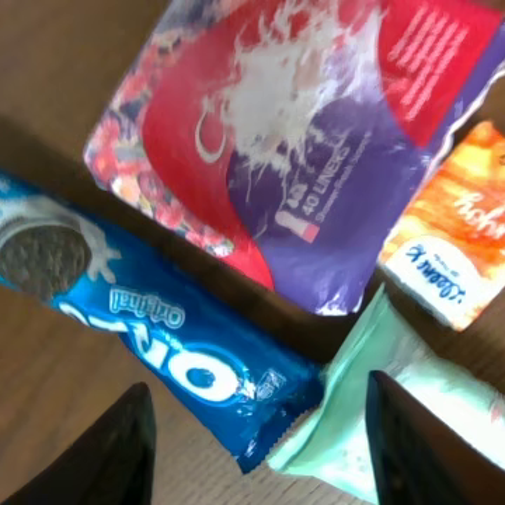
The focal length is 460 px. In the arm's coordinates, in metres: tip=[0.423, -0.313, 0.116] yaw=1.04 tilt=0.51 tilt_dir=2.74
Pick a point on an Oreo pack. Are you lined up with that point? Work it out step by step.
Oreo pack: at (126, 316)
Going straight down, the gripper lands at: (265, 350)
Error right in the picture ≈ -0.056 m
Error up in the picture ≈ 0.015 m
Picture right, in the arm's axes = (cos(yaw), sin(yaw)) = (cos(1.04), sin(1.04)) = (0.506, 0.862)
Picture up, in the arm's axes = (-sin(yaw), cos(yaw)) = (-0.862, 0.506)
Move = error right × picture right + error up × picture up = -0.056 × (0.506, 0.862) + 0.015 × (-0.862, 0.506) = (-0.041, -0.041) m
New position = tip + move = (0.423, -0.313) + (-0.041, -0.041) = (0.382, -0.354) m
Length of the move = √((-0.041)² + (-0.041)²) = 0.058 m
Lined up (within 0.02 m)? 0.058 ≥ 0.02, so no
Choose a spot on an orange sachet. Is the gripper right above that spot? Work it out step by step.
Orange sachet: at (477, 225)
Going straight down, the gripper lands at: (265, 350)
Error right in the picture ≈ 0.087 m
Error up in the picture ≈ 0.051 m
Picture right, in the arm's axes = (cos(yaw), sin(yaw)) = (cos(1.04), sin(1.04)) = (0.506, 0.862)
Picture up, in the arm's axes = (-sin(yaw), cos(yaw)) = (-0.862, 0.506)
Move = error right × picture right + error up × picture up = 0.087 × (0.506, 0.862) + 0.051 × (-0.862, 0.506) = (0.000, 0.101) m
New position = tip + move = (0.423, -0.313) + (0.000, 0.101) = (0.423, -0.212) m
Length of the move = √(0.000² + 0.101²) = 0.101 m
Lined up (within 0.02 m)? 0.101 ≥ 0.02, so no
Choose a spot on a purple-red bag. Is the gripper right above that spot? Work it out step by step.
Purple-red bag: at (295, 139)
Going straight down, the gripper lands at: (265, 350)
Error right in the picture ≈ 0.012 m
Error up in the picture ≈ 0.080 m
Picture right, in the arm's axes = (cos(yaw), sin(yaw)) = (cos(1.04), sin(1.04)) = (0.506, 0.862)
Picture up, in the arm's axes = (-sin(yaw), cos(yaw)) = (-0.862, 0.506)
Move = error right × picture right + error up × picture up = 0.012 × (0.506, 0.862) + 0.080 × (-0.862, 0.506) = (-0.063, 0.051) m
New position = tip + move = (0.423, -0.313) + (-0.063, 0.051) = (0.360, -0.262) m
Length of the move = √((-0.063)² + 0.051²) = 0.081 m
Lined up (within 0.02 m)? 0.081 ≥ 0.02, so no
